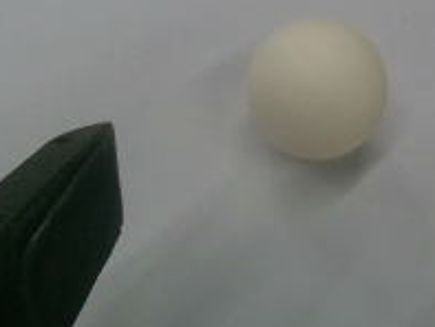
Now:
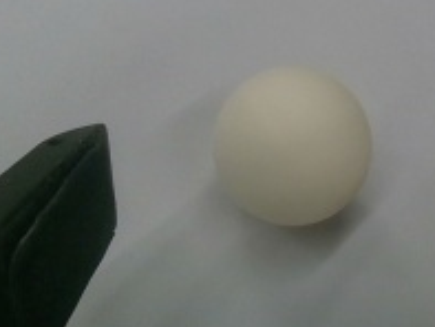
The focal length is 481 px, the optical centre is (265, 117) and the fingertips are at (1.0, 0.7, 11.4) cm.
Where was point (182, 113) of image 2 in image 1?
[210, 74]
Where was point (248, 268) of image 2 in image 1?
[276, 201]
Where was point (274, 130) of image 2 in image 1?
[304, 72]
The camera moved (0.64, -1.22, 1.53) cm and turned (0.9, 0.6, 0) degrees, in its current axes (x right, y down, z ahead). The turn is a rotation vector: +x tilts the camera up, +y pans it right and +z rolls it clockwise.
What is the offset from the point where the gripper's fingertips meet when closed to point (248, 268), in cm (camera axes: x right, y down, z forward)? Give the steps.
Match in image 1: (276, 201)
Lens distortion: small
Corrected for the turn = (276, 201) rotated by (-0.9, -0.6, 0) degrees = (271, 209)
Parallax in y = 209 − 268 = -59 px
Pixels from centre = 209 − 117 = 92 px
Depth = (focal length × move down − pixels from centre × move ahead) / parallax = (481 × (-1.22) − 92 × 1.53) / (-59) = (-586.82 − 140.76) / (-59) = -727.58 / (-59) = 12.3 cm
Right of the camera = (x − centre x) × depth / focal length = (248 − 265) × 12.3 / 481 = -0.4 cm
Down from the camera = (y − centre y) × depth / focal length = (268 − 117) × 12.3 / 481 = 3.9 cm
Offset = (right, down, depth) − fingertips = (-0.4, 3.9, 12.3) − (1.0, 0.7, 11.4) = (-1.4, 3.2, 0.9) cm
Is that point where the fingertips would close? no
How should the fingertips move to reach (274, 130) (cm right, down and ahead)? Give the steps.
Match in image 1: (304, 72)
Lens distortion: small
Corrected for the turn = (304, 72) rotated by (-0.9, -0.6, 0) degrees = (299, 80)
Parallax in y = 80 − 130 = -50 px
Pixels from centre = 80 − 117 = -37 px
Depth = (focal length × move down − pixels from centre × move ahead) / parallax = (481 × (-1.22) − (-37) × 1.53) / (-50) = (-586.82 − (-56.61)) / (-50) = -530.21 / (-50) = 10.6 cm
Right of the camera = (x − centre x) × depth / focal length = (274 − 265) × 10.6 / 481 = 0.2 cm
Down from the camera = (y − centre y) × depth / focal length = (130 − 117) × 10.6 / 481 = 0.3 cm
Offset = (right, down, depth) − fingertips = (0.2, 0.3, 10.6) − (1.0, 0.7, 11.4) = (-0.8, -0.4, -0.8) cm
Is that point where the fingertips would close? yes
